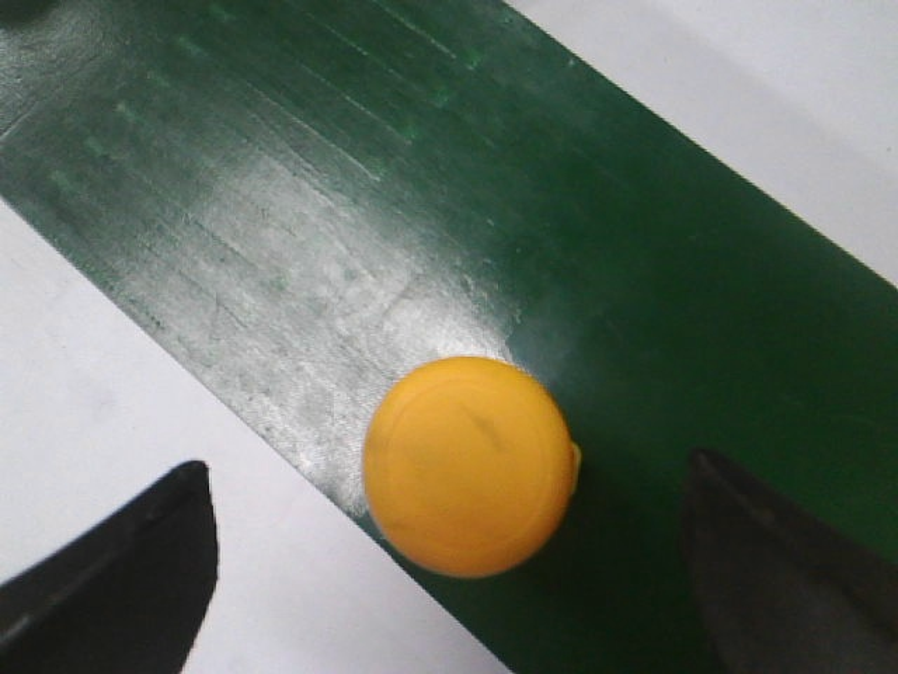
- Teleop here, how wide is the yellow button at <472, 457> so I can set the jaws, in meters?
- approximately 0.036 m
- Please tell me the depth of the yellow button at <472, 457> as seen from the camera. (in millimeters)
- approximately 116 mm
